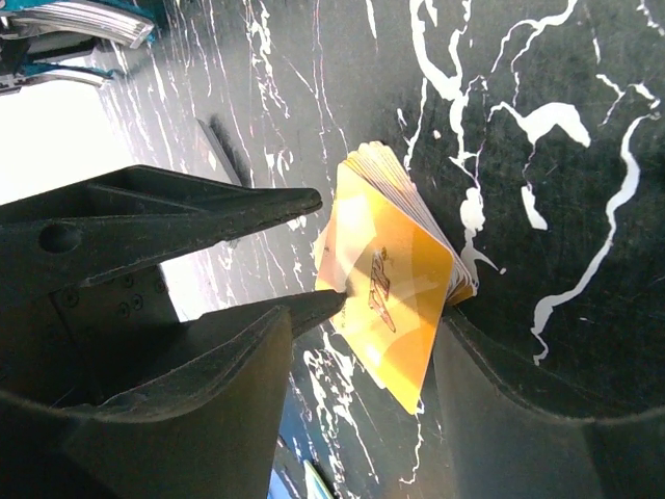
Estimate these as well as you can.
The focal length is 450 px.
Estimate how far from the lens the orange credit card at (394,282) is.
Close to 144 mm.
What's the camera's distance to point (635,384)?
I'd say 95 mm.
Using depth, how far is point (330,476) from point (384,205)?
Somewhere around 306 mm.
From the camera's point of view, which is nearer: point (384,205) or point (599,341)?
Point (599,341) is closest.
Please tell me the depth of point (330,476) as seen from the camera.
Approximately 366 mm.
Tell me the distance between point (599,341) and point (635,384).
Straight line: 12 mm.
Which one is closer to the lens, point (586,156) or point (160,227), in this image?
Point (586,156).
